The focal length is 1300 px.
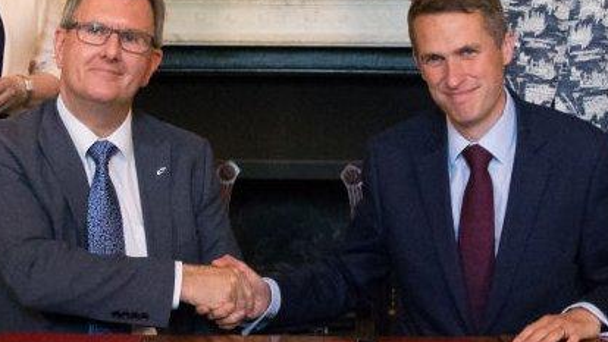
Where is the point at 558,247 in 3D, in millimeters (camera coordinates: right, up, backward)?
(442, -133, -2271)

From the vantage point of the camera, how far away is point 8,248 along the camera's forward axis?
2.21m

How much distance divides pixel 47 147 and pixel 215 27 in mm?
1856

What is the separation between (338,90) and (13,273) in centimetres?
231

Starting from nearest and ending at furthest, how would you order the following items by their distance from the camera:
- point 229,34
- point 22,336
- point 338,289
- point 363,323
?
point 22,336
point 338,289
point 363,323
point 229,34

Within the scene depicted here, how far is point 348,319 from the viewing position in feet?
10.7

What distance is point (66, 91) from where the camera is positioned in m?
2.36

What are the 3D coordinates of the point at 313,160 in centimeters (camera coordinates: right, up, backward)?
(3, 3, -419)

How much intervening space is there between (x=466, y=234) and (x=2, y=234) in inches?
31.9

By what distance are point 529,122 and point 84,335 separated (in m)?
0.88

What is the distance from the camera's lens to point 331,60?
13.7 ft

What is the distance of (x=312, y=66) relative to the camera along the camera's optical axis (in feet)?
13.7

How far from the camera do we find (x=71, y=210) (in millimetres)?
2309

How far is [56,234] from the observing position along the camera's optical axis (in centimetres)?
228

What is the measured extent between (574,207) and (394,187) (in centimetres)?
32

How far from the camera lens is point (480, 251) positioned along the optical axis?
7.49 ft

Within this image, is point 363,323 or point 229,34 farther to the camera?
point 229,34

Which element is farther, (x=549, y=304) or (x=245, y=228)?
(x=245, y=228)

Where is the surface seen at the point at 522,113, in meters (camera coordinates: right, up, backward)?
(0.40, 0.10, -2.37)

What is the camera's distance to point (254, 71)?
4170 mm

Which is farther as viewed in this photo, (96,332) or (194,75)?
(194,75)

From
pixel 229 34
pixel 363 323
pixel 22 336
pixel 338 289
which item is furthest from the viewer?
pixel 229 34

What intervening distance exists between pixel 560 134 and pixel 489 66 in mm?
177
